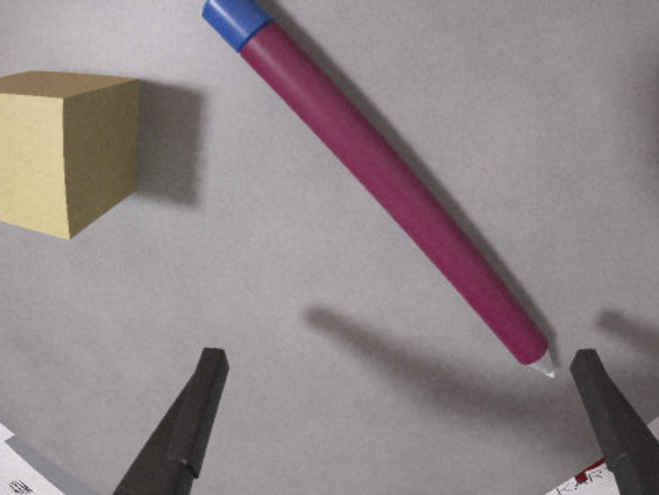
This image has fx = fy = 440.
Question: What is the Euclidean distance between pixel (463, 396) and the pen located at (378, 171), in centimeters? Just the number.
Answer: 8.2

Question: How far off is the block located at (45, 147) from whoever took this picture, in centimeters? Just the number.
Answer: 7.4

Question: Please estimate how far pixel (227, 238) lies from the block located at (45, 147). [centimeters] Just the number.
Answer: 5.3

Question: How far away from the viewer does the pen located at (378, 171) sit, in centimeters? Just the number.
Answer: 9.0

